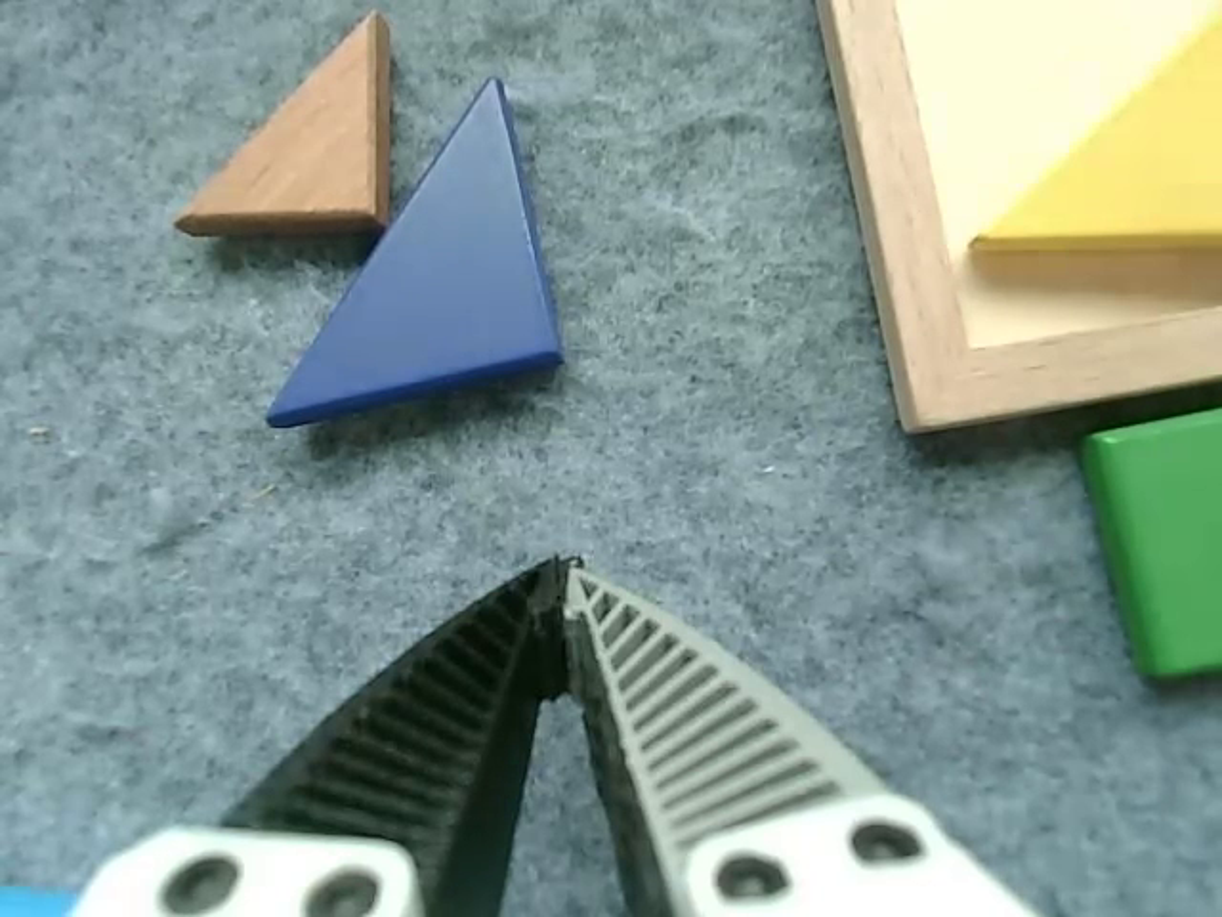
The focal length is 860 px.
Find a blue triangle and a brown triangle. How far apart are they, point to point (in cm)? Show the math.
Blue triangle: pixel (443, 277), depth ≈ 13.4 cm
Brown triangle: pixel (310, 151), depth ≈ 13.7 cm
Offset across the image ≈ 3.0 cm
Depth offset = 13.7 - 13.4 = 0.3 cm
Distance = sqrt(offset across the image^2 + depth offset^2) = sqrt(3.0^2 + 0.3^2) = 3.0 cm
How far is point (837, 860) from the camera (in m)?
0.07
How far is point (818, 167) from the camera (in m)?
0.14
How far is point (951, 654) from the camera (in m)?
0.13
